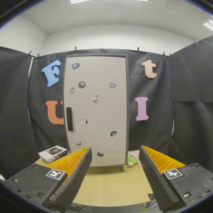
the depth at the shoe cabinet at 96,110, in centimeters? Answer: ~57.6 cm
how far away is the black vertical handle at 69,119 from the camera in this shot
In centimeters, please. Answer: ~55.5 cm
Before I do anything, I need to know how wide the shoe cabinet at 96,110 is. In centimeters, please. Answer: ~38.1 cm
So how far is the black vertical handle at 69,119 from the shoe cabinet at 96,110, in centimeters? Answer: ~17.1 cm
